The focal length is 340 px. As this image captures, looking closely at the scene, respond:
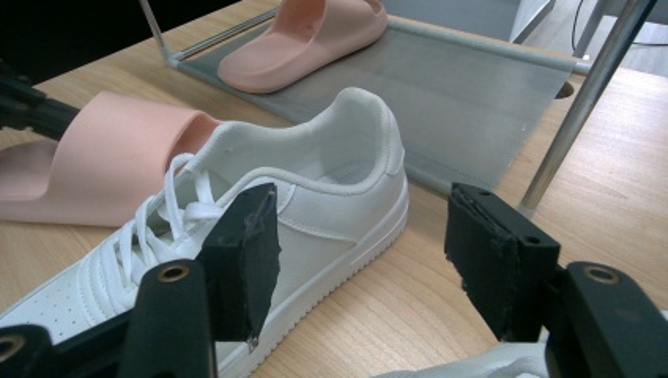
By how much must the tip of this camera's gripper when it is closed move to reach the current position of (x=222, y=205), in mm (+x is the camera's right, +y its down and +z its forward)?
(-62, 2, 52)

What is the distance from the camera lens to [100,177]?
0.791 feet

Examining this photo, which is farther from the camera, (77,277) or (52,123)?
(52,123)

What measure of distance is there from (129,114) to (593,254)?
0.357 m

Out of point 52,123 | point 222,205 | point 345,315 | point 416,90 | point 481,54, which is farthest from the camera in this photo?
point 481,54

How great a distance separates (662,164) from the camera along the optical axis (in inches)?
11.33

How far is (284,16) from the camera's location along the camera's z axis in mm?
444

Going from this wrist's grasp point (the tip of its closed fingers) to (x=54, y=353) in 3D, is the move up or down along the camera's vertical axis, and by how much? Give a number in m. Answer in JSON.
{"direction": "down", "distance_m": 0.020}

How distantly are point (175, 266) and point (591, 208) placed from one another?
30.2 cm

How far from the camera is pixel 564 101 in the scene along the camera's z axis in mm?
355

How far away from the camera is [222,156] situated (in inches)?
7.67

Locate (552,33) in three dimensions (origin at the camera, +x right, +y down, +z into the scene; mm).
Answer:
(1165, -823, 1808)

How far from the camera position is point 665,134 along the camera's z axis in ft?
1.022

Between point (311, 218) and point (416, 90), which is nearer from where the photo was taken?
point (311, 218)

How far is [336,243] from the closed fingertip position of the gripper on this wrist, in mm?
86

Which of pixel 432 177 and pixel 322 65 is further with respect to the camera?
pixel 322 65

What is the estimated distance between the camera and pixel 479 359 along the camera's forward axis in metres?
0.126

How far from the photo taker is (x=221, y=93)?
1.365ft

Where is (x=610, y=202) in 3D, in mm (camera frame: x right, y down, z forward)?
(216, 11, 265)

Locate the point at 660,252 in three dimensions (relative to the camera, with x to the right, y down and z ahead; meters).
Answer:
(0.225, 0.044, 0.234)

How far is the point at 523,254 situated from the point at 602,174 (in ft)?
0.947

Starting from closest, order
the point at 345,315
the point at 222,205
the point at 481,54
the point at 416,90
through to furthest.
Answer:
1. the point at 222,205
2. the point at 345,315
3. the point at 416,90
4. the point at 481,54

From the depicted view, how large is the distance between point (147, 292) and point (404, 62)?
427mm

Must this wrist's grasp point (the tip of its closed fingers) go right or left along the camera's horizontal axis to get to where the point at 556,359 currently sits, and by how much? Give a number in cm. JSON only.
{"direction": "right", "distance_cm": 3.4}

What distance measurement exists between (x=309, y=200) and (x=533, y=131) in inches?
10.17

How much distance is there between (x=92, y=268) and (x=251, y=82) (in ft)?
0.857

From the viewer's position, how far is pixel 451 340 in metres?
0.205
